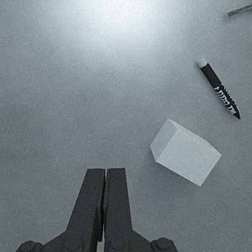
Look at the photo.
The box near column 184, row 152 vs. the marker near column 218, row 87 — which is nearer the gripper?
the box

